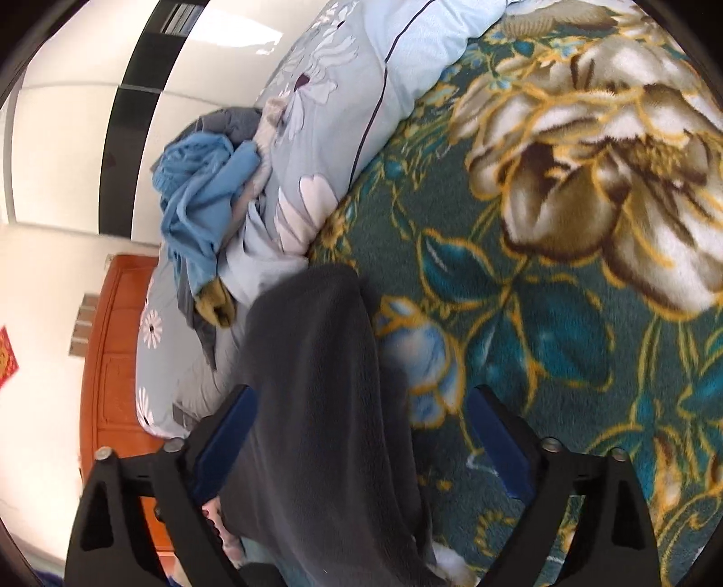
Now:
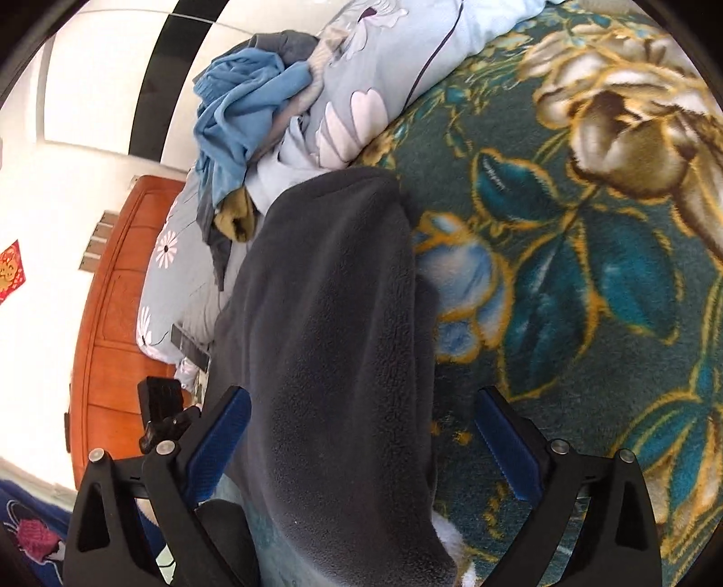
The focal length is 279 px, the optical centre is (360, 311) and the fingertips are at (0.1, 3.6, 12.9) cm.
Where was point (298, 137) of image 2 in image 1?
[258, 223]
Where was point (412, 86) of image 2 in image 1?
[353, 164]
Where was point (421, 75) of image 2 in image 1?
[359, 152]
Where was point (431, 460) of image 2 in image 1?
[422, 506]
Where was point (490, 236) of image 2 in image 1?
[440, 318]
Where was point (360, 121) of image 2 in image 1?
[312, 206]
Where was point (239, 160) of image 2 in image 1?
[208, 254]
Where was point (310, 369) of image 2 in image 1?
[309, 451]
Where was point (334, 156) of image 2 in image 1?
[294, 241]
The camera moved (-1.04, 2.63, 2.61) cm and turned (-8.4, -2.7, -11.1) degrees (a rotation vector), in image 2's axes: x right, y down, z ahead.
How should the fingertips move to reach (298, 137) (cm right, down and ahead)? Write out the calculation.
In image 1: (258, 223)
Lens distortion: too large to triangulate
Depth ~ 25.6 cm
Right of the camera ~ -6.8 cm
Down from the camera ~ -19.0 cm
Offset = (right, down, depth) - fingertips = (-6.8, -19.0, 25.6) - (0.1, 3.6, 12.9) = (-6.9, -22.6, 12.7) cm
Between the fingers? no
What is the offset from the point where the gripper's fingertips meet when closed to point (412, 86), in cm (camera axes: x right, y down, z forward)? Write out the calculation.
In image 1: (353, 164)
Lens distortion: too large to triangulate
Depth ~ 15.8 cm
Right of the camera ~ 4.0 cm
Down from the camera ~ -17.1 cm
Offset = (right, down, depth) - fingertips = (4.0, -17.1, 15.8) - (0.1, 3.6, 12.9) = (3.9, -20.7, 2.9) cm
Between the fingers? no
